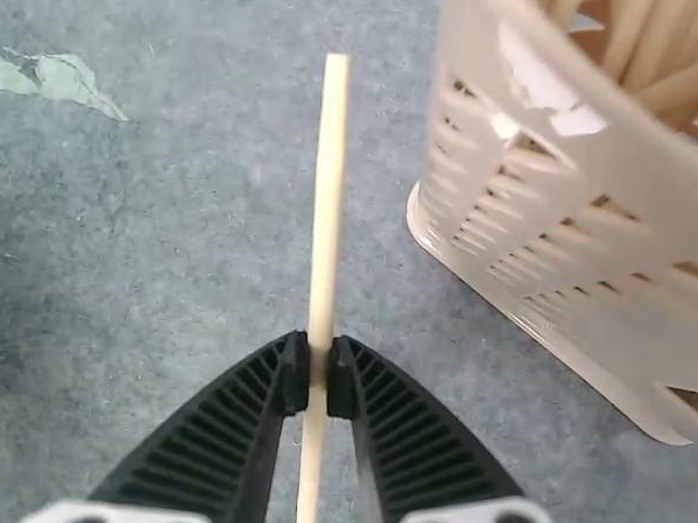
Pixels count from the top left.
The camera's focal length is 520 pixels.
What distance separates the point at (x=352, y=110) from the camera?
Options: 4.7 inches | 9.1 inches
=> 9.1 inches
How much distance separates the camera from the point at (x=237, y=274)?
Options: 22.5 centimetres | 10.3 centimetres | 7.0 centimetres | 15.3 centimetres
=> 22.5 centimetres
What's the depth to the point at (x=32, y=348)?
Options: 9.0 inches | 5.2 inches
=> 9.0 inches
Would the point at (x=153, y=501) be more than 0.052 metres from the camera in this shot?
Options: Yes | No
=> Yes
